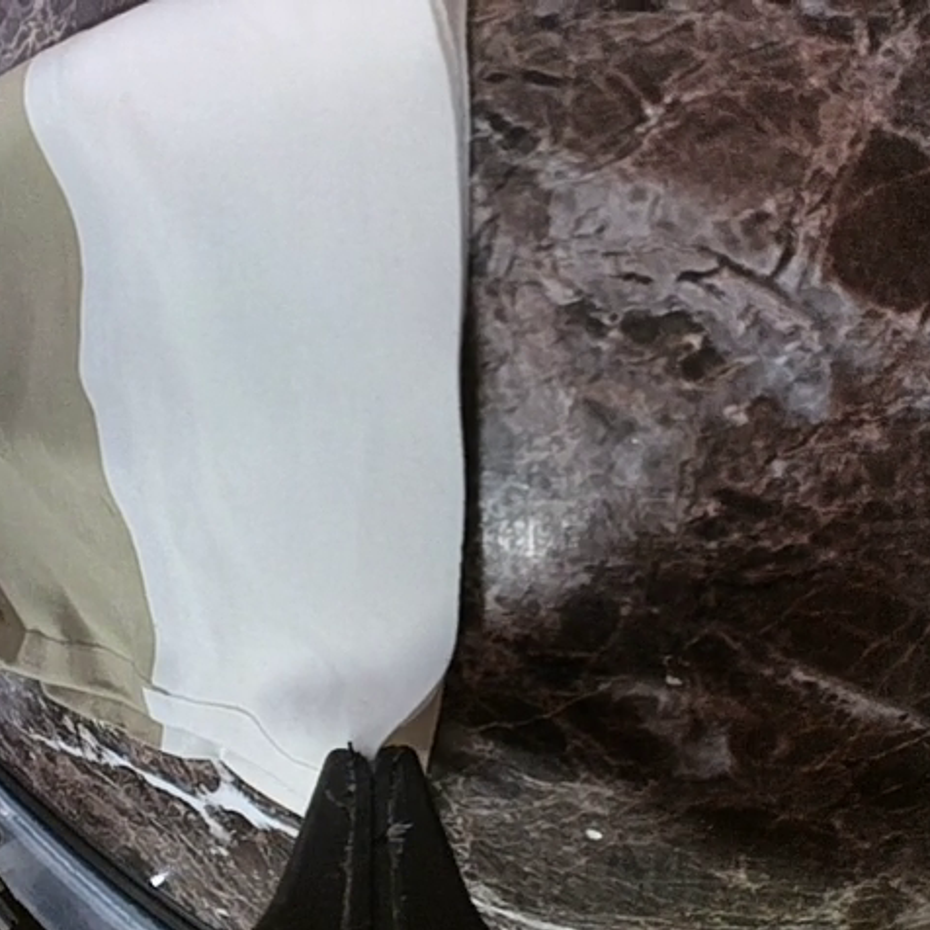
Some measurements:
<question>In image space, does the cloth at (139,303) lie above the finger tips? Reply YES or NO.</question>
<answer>YES</answer>
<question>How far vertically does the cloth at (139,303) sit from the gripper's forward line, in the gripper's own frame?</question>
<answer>3 in up</answer>
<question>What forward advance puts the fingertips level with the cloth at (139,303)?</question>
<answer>2 in</answer>
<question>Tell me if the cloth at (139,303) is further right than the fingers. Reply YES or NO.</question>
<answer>NO</answer>
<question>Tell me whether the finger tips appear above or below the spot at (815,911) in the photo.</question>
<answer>above</answer>
